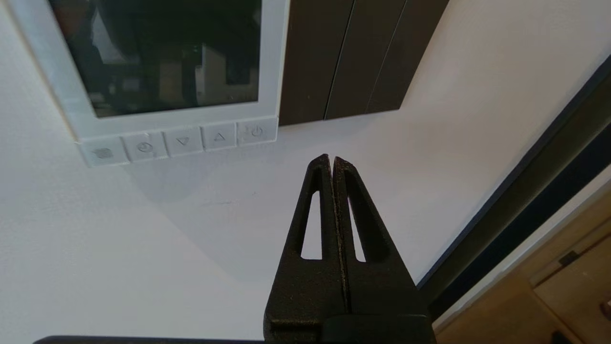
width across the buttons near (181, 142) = 1.5 cm
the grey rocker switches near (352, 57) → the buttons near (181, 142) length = 9.1 cm
